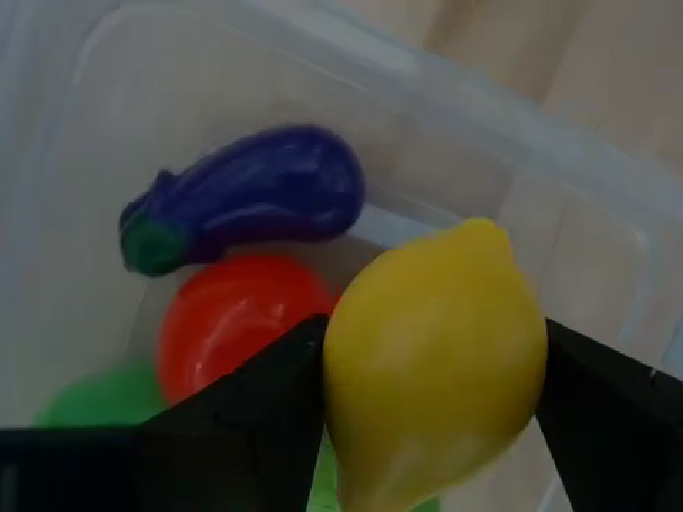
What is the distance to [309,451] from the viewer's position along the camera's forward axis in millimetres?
86

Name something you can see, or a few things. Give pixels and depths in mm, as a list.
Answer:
- yellow toy lemon (434, 361): 77 mm

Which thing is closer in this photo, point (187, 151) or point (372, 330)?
point (372, 330)

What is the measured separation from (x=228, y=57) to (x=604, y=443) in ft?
0.470

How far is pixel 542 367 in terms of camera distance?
83mm

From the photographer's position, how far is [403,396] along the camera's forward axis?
0.255ft

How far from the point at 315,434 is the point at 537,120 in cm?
13.5

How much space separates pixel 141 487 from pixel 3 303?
147 mm

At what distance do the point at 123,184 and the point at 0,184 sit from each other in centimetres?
3.4

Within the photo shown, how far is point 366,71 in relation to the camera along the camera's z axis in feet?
0.501

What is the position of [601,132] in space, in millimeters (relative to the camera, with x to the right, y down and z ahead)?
(98, -47, 166)

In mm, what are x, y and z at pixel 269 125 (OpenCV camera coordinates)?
(-23, -42, 153)

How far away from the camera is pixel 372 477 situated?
0.084 metres

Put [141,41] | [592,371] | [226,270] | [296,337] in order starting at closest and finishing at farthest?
[592,371]
[296,337]
[226,270]
[141,41]

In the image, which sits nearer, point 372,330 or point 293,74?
point 372,330

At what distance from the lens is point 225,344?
4.62 inches

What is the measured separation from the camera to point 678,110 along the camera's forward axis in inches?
6.60

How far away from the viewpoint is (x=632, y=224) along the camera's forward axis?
6.83 inches
